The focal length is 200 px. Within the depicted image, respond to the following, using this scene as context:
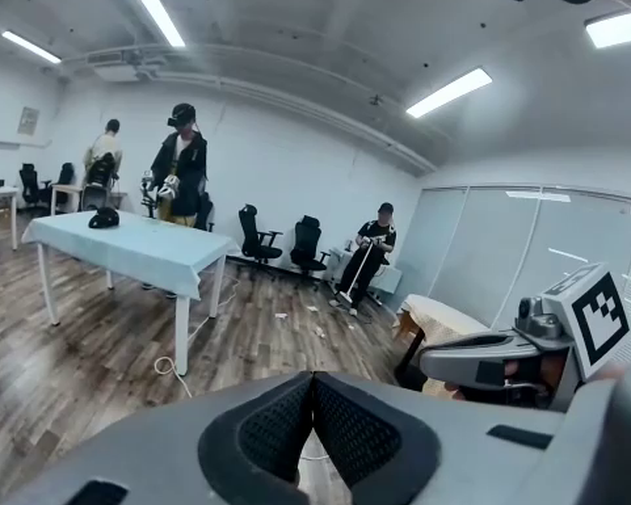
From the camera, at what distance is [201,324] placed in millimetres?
1481

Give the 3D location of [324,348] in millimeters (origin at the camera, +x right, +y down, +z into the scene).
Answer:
(92, 921, 1772)

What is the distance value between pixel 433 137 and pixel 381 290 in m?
3.154

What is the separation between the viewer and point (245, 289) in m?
2.464

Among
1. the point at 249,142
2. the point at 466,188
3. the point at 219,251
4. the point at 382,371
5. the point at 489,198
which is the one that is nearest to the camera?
the point at 219,251

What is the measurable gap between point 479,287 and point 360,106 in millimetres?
3391

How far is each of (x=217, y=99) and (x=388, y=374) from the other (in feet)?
15.573

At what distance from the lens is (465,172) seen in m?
2.696

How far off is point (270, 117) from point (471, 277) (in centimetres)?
393.5

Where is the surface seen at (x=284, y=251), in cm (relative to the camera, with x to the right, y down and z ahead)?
(-55.9, -2.8, 350.4)

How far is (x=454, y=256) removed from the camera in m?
2.524

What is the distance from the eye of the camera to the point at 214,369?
1.095 metres

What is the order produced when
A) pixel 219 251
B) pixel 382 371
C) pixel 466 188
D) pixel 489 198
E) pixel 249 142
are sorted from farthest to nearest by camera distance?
pixel 249 142
pixel 466 188
pixel 489 198
pixel 382 371
pixel 219 251

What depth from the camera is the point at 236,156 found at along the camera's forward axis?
3.118 meters

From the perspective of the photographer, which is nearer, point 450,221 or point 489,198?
point 489,198

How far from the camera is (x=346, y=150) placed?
11.328 feet

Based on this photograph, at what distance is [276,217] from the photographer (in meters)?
3.394

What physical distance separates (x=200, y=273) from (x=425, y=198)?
403.2cm

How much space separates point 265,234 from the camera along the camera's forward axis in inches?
116.52

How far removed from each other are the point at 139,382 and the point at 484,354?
1448mm

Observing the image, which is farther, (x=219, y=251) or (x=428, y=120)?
(x=428, y=120)

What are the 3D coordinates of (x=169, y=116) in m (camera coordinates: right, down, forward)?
(-2.501, -2.468, 2.690)

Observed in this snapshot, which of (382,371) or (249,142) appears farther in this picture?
(249,142)
